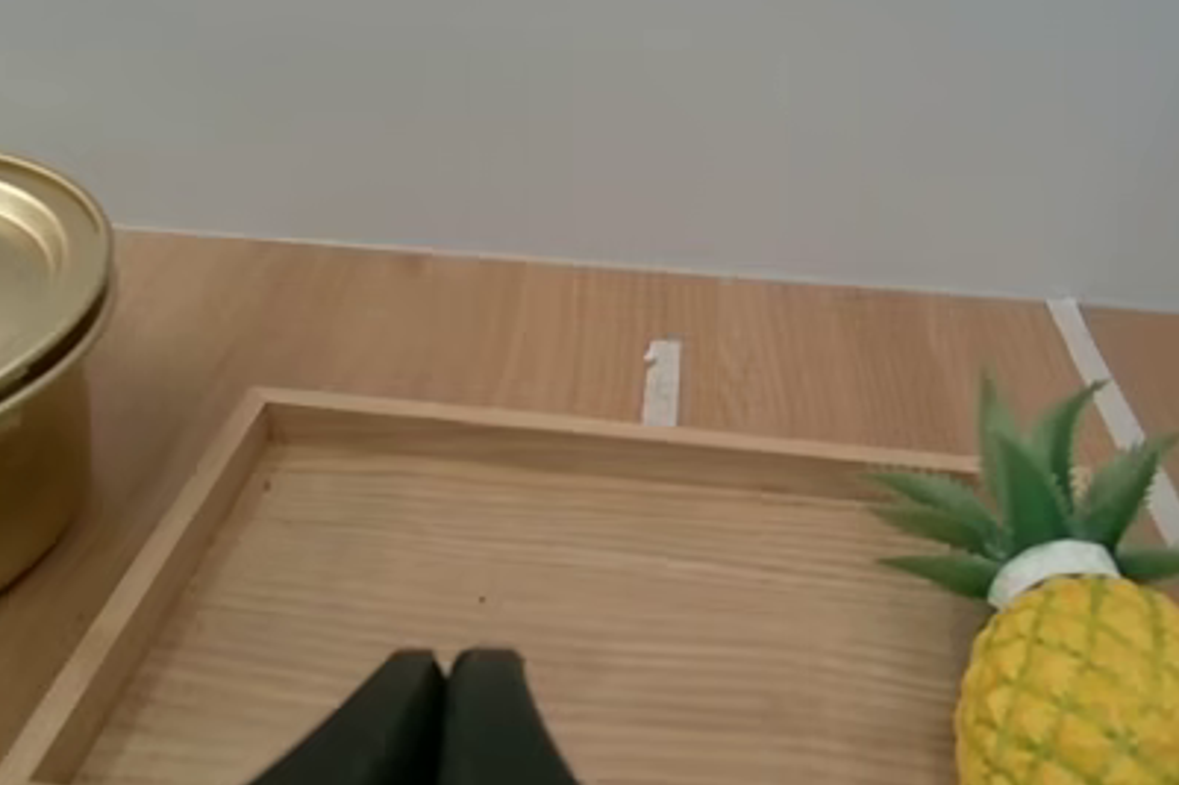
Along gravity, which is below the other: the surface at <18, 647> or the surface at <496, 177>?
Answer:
the surface at <18, 647>
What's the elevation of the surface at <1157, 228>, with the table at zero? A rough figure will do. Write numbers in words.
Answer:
thirty-seven millimetres
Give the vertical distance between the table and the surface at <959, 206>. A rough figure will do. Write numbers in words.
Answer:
forty millimetres
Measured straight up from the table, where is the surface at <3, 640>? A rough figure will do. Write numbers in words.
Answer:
zero millimetres
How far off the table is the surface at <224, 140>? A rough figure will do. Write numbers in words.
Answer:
forty-five millimetres
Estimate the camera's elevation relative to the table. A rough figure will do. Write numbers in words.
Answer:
two hundred twenty-six millimetres
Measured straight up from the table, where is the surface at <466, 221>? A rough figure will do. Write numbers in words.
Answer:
sixteen millimetres
